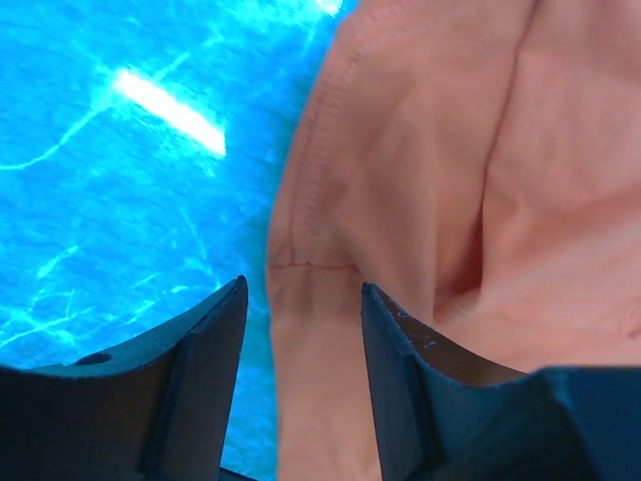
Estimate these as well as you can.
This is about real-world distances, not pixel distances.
[request] Now find how far pixel (x=608, y=303) is from pixel (x=396, y=340). Tell me briefly.
[reply] Straight-line distance, pixel (x=396, y=340) to pixel (x=608, y=303): 18.2 cm.
[request] From this vantage point, how far off is pixel (x=59, y=116)? Use a full sentence.
[reply] The distance between the camera and pixel (x=59, y=116) comes out to 15.1 cm.
[request] I'm trying to figure out if pixel (x=608, y=303) or pixel (x=54, y=447) is closer to the camera. Which? Use a full sentence.
[reply] Of pixel (x=608, y=303) and pixel (x=54, y=447), the one in front from the camera's view is pixel (x=54, y=447).
